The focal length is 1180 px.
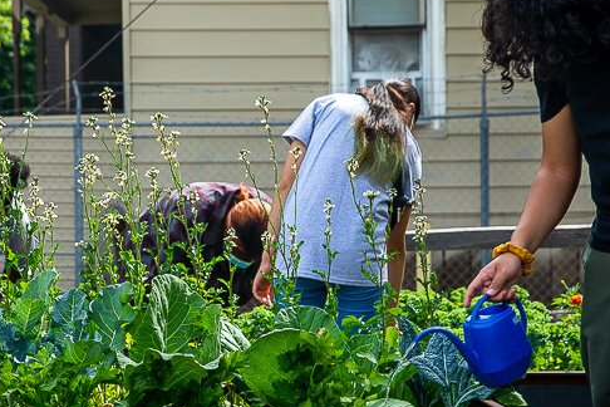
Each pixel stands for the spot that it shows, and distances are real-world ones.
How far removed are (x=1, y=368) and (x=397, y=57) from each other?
25.4 ft

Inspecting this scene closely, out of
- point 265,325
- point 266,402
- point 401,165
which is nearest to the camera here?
point 266,402

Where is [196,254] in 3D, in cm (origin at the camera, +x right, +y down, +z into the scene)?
(-29, 14, 319)

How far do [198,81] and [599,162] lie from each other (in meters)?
6.97

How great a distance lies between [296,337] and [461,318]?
6.84 ft

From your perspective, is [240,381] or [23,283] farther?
[23,283]

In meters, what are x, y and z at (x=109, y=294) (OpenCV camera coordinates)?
(-0.47, 0.22, 2.80)

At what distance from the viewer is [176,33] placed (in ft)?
32.1

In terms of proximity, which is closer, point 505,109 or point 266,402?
point 266,402

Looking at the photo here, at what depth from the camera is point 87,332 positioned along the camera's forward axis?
9.41 ft

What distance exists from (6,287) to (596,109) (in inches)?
65.0

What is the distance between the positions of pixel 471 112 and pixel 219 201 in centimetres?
537

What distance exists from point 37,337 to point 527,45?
4.66ft

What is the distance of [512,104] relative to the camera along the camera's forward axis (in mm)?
10024

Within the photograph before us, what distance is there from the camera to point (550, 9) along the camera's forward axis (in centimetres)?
293

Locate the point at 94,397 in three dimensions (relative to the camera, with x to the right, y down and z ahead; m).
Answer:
(-0.53, 0.49, 2.96)

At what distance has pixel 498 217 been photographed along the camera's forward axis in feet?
32.5

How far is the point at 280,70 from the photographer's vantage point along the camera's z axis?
9806 millimetres

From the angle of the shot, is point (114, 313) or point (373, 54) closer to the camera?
point (114, 313)

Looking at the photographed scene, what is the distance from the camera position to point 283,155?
33.6ft

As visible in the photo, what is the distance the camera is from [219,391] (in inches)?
101

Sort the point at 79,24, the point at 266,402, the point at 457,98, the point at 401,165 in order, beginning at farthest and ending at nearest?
the point at 79,24 > the point at 457,98 > the point at 401,165 > the point at 266,402

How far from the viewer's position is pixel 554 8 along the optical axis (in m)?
2.92
